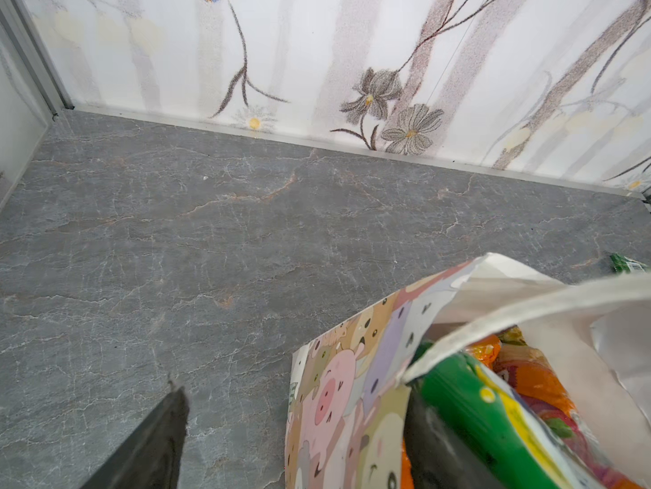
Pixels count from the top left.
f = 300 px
closer to camera (the spot at pixel column 165, row 79 vs the spot at pixel column 336, row 464): spot at pixel column 336, row 464
farther of the spot at pixel column 5, row 415 and the spot at pixel column 423, row 57: spot at pixel column 423, row 57
line length the spot at pixel column 165, row 79 to the spot at pixel column 423, row 57 (centimeters): 39.4
